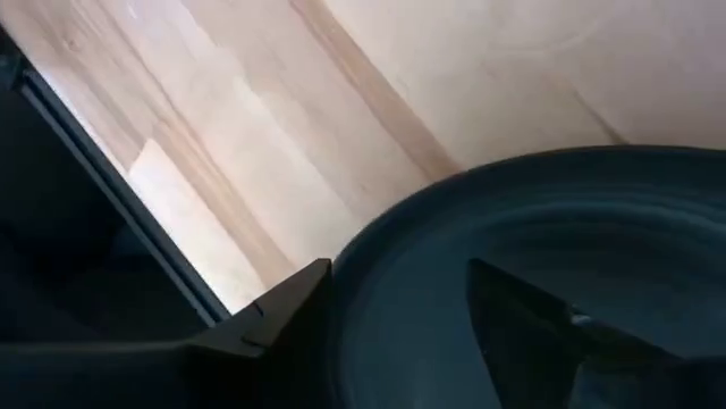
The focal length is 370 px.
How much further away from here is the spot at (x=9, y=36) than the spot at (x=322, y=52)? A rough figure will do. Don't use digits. seven centimetres
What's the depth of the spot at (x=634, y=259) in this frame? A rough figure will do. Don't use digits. ten centimetres
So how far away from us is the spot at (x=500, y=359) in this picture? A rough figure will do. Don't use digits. eight centimetres
